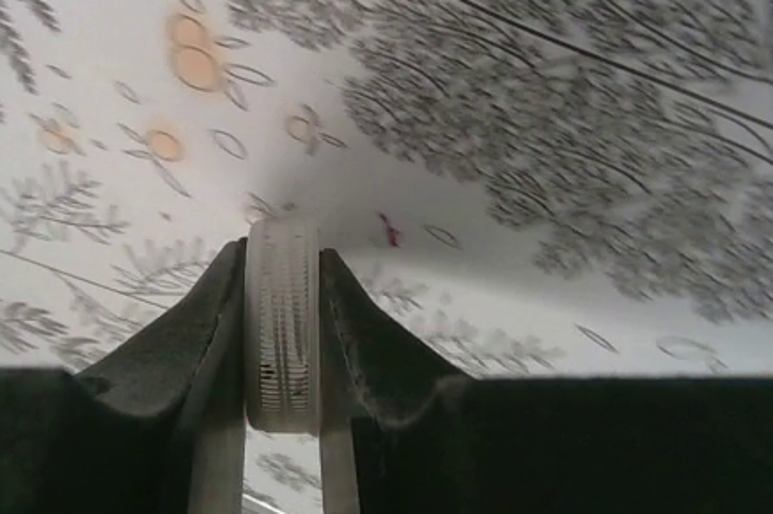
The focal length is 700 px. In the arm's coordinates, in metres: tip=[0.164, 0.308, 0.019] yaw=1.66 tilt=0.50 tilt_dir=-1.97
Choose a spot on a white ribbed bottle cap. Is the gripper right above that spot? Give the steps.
White ribbed bottle cap: at (284, 327)
Spot straight below the gripper: (301, 236)
Offset right in the image ≈ 0.009 m (measured parallel to the ground, though from here the point appears left of the landing spot)
Offset up in the image ≈ 0.003 m
Image right, in the arm's axes = (cos(yaw), sin(yaw)) = (cos(1.66), sin(1.66)) = (-0.089, 0.996)
Image up, in the arm's axes = (-sin(yaw), cos(yaw)) = (-0.996, -0.089)
Move = offset right * image right + offset up * image up = 0.009 * (-0.089, 0.996) + 0.003 * (-0.996, -0.089) = (-0.004, 0.009) m
Target = tip + move = (0.164, 0.308) + (-0.004, 0.009) = (0.160, 0.317) m
Distance to move = sqrt((-0.004)^2 + 0.009^2) = 0.010 m
Lined up (within 0.02 m)? 0.010 < 0.02, so yes
